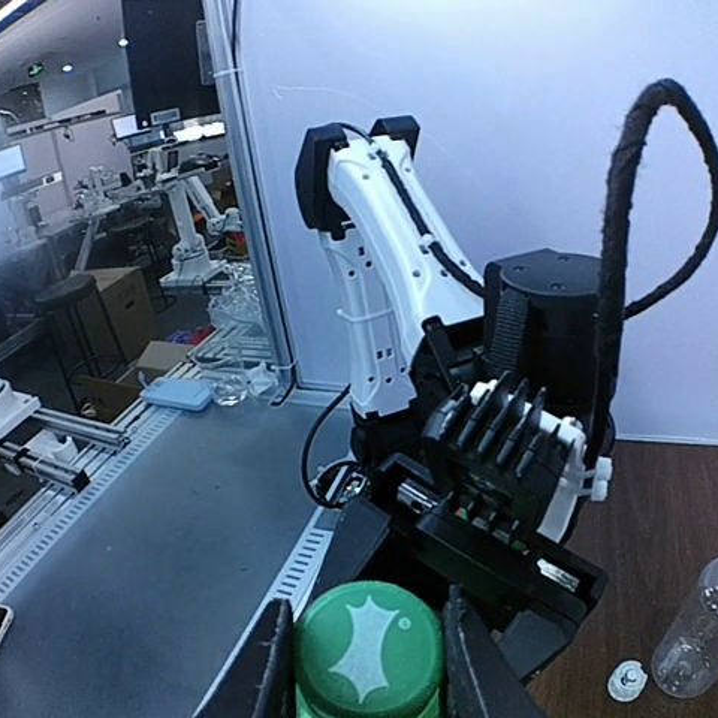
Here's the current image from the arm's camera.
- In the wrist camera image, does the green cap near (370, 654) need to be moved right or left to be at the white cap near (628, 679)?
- Right
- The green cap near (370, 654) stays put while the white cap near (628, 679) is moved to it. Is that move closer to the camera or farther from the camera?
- Closer
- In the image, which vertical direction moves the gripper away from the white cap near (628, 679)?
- Up
